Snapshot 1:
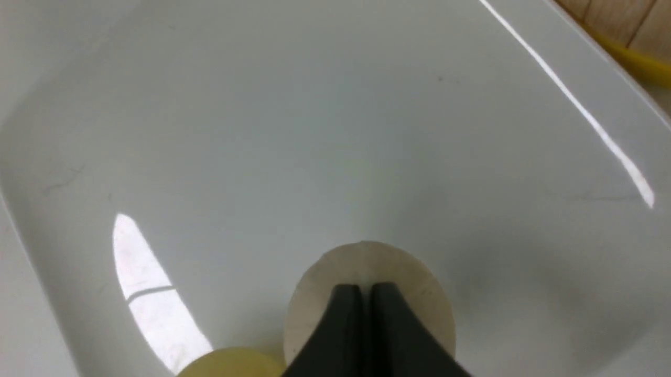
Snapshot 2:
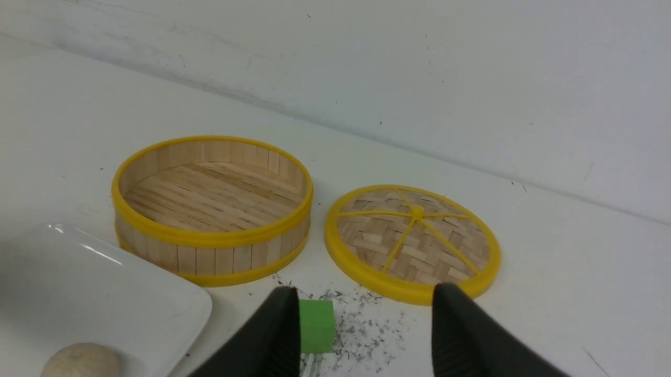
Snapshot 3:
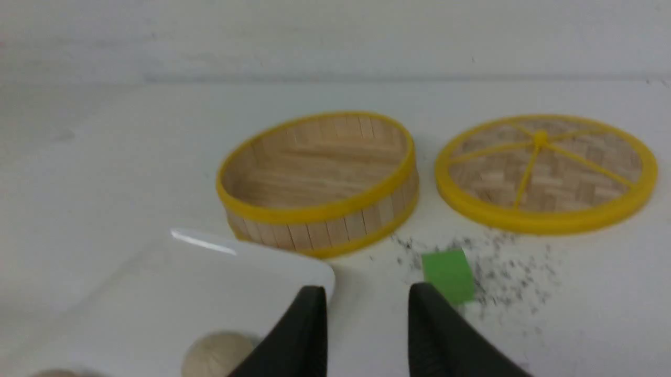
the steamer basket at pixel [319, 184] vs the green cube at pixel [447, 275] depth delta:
0.163 m
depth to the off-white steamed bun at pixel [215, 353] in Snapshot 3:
0.342 m
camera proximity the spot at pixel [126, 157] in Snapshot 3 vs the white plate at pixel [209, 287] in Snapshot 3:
the white plate at pixel [209, 287] in Snapshot 3
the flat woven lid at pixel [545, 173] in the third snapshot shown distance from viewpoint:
0.477 m
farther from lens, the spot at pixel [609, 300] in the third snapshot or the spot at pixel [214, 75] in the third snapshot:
the spot at pixel [214, 75] in the third snapshot
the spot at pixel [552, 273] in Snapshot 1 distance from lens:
0.172 m
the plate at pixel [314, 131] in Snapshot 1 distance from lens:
0.215 m
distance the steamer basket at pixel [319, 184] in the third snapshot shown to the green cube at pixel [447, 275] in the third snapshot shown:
0.213 m
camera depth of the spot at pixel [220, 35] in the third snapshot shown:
0.920 m
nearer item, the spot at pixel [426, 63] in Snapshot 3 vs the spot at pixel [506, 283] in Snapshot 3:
the spot at pixel [506, 283] in Snapshot 3
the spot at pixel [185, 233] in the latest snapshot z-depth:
0.516 m
